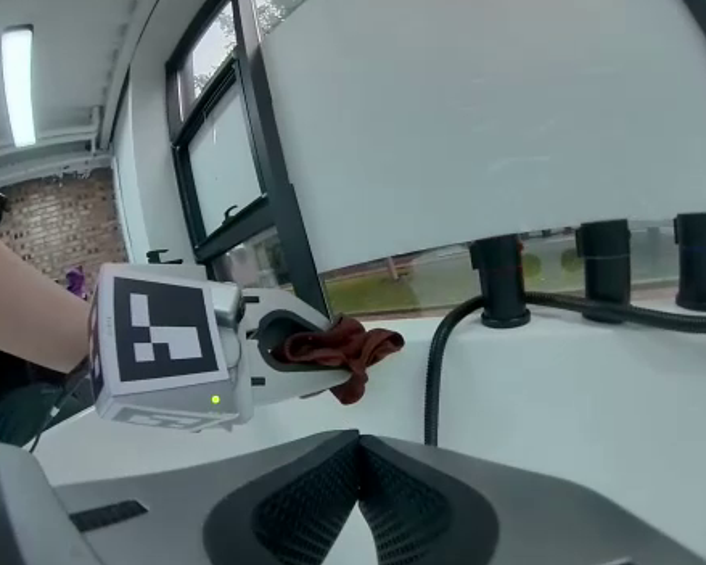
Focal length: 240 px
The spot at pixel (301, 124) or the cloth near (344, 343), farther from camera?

the spot at pixel (301, 124)

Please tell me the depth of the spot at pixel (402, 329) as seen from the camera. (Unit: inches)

10.5 inches

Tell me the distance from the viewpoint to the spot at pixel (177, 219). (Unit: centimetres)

143.3 centimetres

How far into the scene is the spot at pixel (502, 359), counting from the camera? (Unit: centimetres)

18.2 centimetres

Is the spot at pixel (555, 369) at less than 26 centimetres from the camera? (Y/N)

Y

